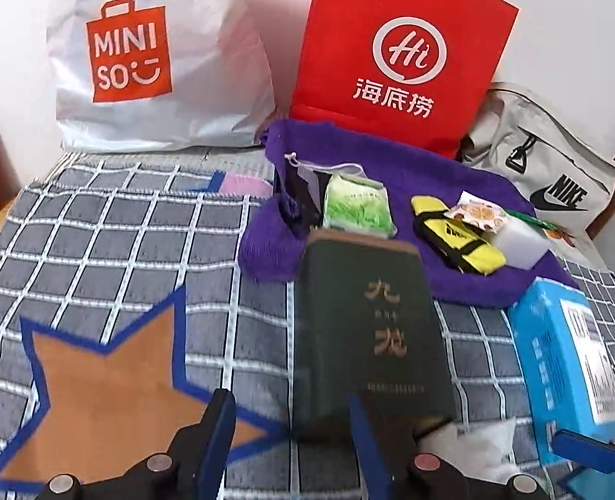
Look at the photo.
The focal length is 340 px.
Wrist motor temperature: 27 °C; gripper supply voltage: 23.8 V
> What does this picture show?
A robot gripper reaches over a checked bedspread with a dark green box on it, along with a purple cloth holding small items, a blue and white package and several bags at the back.
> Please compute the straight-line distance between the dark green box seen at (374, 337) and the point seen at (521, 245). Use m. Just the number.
0.26
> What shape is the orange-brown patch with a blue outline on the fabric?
A star
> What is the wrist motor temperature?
27 °C
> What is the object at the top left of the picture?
It is a white Miniso shopping bag.
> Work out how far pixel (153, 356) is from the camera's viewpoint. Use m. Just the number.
0.19
